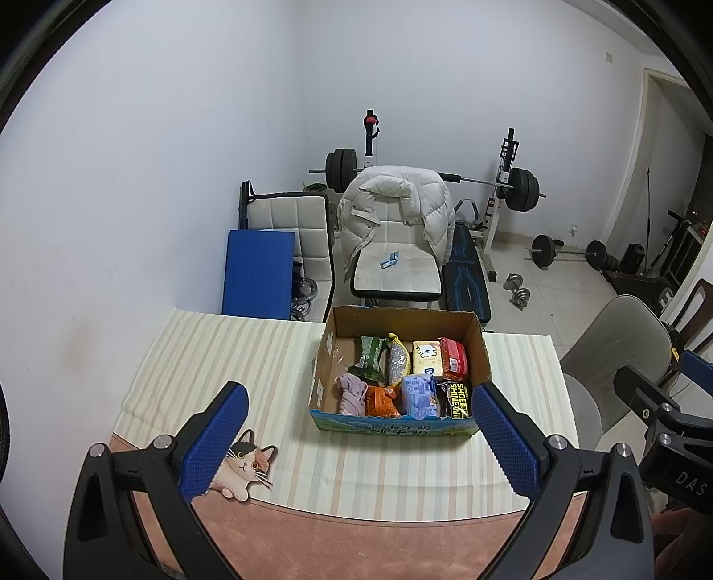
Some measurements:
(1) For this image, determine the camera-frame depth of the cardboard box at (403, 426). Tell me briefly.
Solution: 18.7 inches or so.
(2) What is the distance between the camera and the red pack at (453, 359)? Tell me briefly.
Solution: Looks like 23.3 inches.
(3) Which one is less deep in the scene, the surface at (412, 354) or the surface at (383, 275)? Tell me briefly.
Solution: Going with the surface at (412, 354).
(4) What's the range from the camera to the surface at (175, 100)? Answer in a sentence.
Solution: It's 21.4 inches away.
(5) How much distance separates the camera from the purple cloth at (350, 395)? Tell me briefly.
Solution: Roughly 21.5 inches.
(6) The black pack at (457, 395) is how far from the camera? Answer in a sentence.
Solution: The depth is 21.7 inches.
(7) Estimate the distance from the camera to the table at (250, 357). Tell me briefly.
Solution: About 26.4 inches.
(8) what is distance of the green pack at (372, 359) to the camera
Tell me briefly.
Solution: 23.7 inches from the camera.
